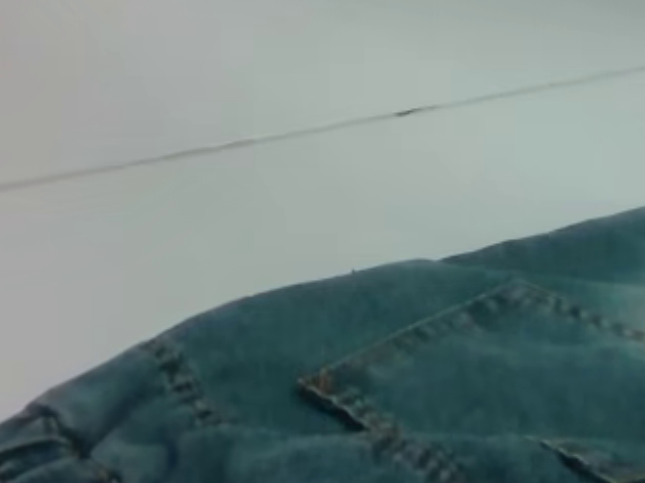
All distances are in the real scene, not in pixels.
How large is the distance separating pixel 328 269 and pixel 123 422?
15.8 centimetres

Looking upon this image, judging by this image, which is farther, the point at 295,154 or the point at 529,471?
the point at 295,154

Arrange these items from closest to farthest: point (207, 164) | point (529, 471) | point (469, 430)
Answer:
point (529, 471), point (469, 430), point (207, 164)

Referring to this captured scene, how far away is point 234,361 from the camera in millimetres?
385

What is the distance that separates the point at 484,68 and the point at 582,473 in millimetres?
445

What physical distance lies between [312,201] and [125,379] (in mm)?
199

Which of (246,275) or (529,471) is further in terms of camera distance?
(246,275)

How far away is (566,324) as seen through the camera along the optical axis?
1.476 ft

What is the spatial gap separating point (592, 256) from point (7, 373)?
9.42 inches

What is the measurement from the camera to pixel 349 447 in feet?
1.075

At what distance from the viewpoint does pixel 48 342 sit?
41.1cm

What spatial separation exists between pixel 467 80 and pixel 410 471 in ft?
1.412

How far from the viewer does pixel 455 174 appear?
58.8cm

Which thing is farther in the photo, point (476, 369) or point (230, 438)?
point (476, 369)

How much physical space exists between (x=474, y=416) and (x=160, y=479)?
0.368 ft

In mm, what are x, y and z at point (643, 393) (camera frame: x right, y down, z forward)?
(109, 52, 418)

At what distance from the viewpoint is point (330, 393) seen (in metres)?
0.387

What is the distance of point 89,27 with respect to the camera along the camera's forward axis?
2.339 ft

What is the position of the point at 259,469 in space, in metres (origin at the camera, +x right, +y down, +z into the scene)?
(-0.016, 0.059, 0.322)

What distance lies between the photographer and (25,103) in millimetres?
596

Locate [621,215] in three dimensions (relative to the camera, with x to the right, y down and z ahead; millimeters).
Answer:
(131, -11, 544)

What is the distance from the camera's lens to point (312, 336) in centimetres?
40.8

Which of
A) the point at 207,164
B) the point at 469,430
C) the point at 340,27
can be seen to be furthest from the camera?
the point at 340,27
